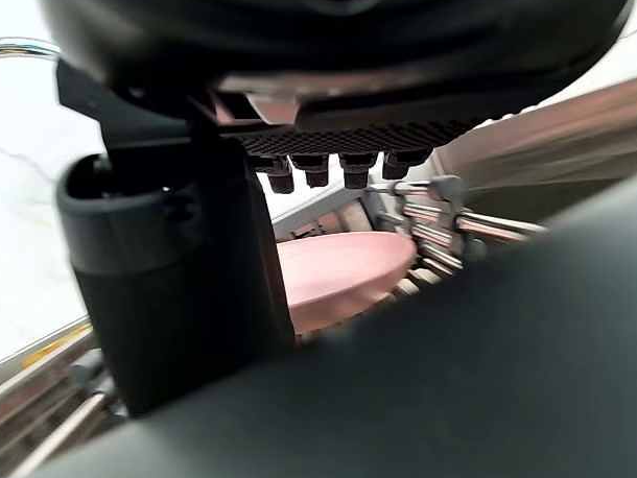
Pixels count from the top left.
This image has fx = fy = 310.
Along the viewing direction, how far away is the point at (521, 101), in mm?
It's roughly 61 mm from the lens.

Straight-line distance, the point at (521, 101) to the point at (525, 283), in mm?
36 mm or so.

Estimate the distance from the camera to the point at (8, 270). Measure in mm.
About 471 mm.

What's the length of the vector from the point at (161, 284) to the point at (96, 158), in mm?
They're about 26 mm apart.

